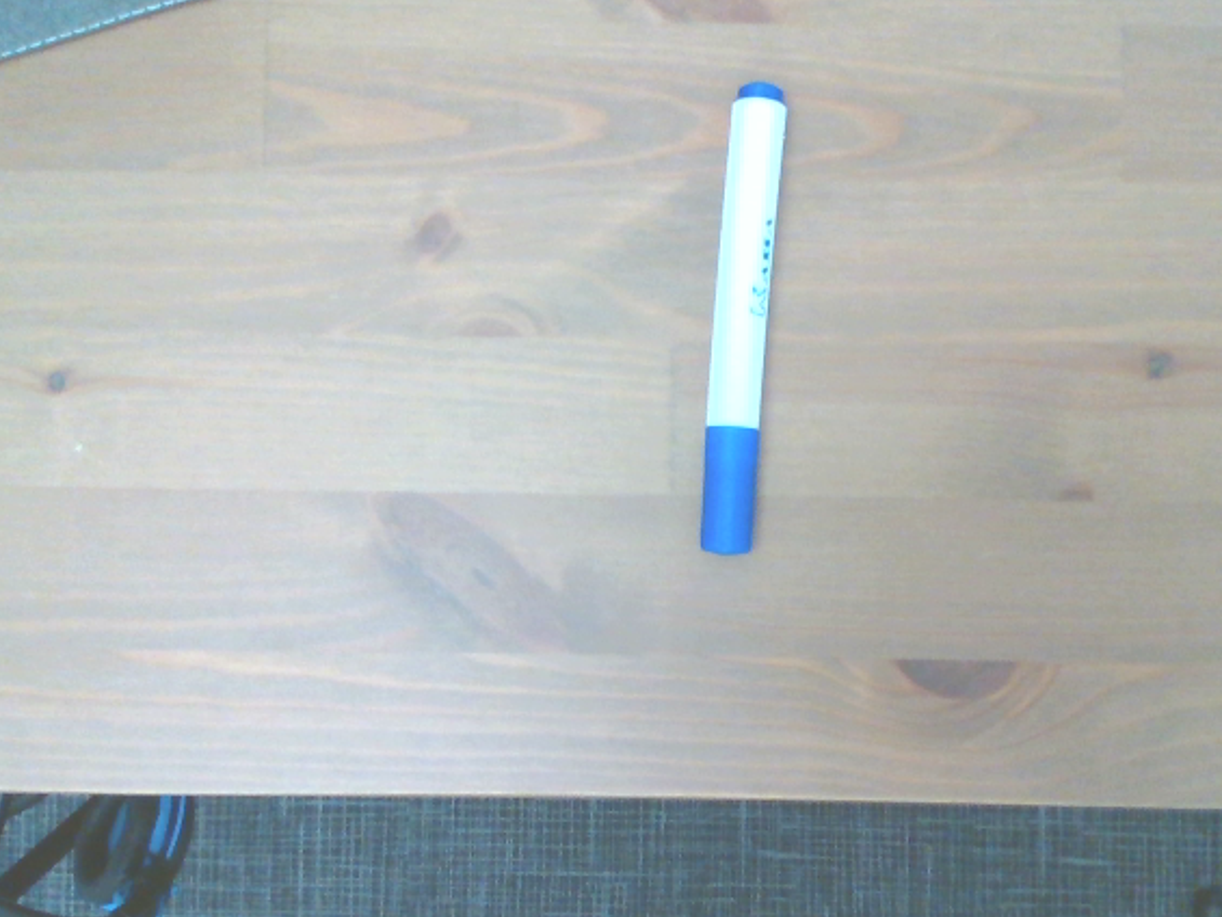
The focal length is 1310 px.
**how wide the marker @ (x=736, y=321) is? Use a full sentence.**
The estimated width of the marker @ (x=736, y=321) is 15 millimetres.

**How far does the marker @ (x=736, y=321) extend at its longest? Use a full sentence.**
The real-world length of the marker @ (x=736, y=321) comes to approximately 130 millimetres.

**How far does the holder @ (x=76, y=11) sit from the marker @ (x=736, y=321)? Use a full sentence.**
The direct distance between the marker @ (x=736, y=321) and the holder @ (x=76, y=11) works out to 204 millimetres.

